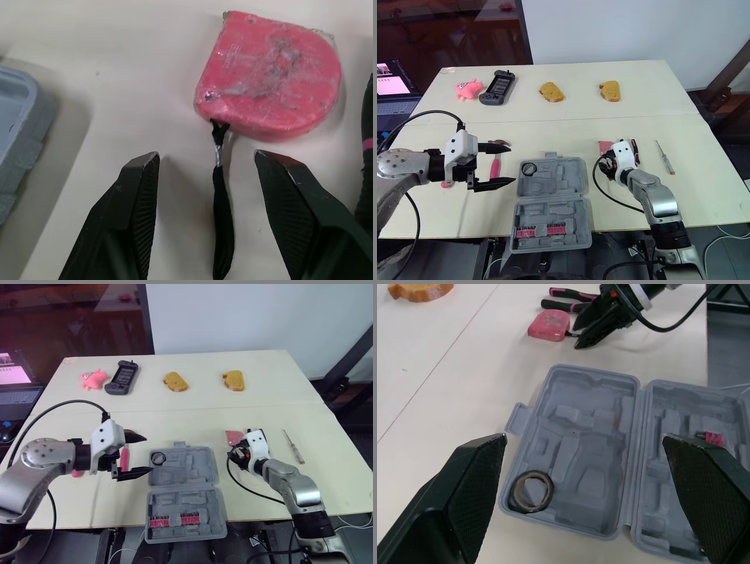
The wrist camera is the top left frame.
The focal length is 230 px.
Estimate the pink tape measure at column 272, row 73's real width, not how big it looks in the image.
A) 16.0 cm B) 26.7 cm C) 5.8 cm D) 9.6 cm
C
